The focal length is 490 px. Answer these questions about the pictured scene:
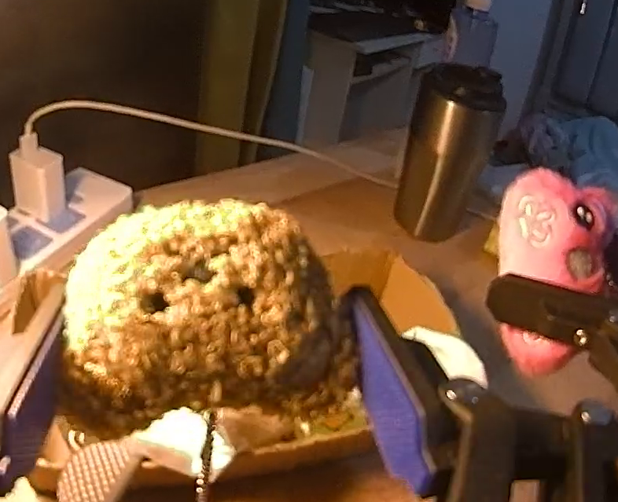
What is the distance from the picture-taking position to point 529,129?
1711 millimetres

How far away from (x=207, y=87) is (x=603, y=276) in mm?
884

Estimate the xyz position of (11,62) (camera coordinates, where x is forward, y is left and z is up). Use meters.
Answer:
(0.553, 0.421, 0.264)

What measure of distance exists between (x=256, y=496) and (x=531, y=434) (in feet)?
0.72

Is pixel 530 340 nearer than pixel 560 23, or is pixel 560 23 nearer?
pixel 530 340

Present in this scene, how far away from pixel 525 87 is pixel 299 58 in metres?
1.32

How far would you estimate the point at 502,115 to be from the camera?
0.41 m

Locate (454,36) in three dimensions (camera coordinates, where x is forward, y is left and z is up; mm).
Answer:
(515, -184, 243)

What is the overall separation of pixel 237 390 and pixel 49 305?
0.04 meters

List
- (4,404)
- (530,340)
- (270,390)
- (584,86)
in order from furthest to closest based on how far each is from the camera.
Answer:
1. (584,86)
2. (530,340)
3. (270,390)
4. (4,404)

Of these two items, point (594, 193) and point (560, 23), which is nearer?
point (594, 193)

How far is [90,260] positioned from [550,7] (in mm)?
2168

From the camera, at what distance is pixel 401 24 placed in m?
1.40

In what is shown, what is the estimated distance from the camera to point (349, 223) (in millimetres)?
490

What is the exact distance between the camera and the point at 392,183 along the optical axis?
22.42 inches

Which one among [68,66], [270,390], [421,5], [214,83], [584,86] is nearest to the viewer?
[270,390]

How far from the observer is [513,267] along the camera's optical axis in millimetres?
171

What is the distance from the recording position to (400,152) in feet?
2.12

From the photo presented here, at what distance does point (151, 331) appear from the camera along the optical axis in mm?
90

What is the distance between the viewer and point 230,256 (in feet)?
0.34

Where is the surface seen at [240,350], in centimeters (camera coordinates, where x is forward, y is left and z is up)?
(9.7, 1.3, -2.1)

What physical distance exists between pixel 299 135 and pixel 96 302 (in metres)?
1.28

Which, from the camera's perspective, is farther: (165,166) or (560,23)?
(560,23)
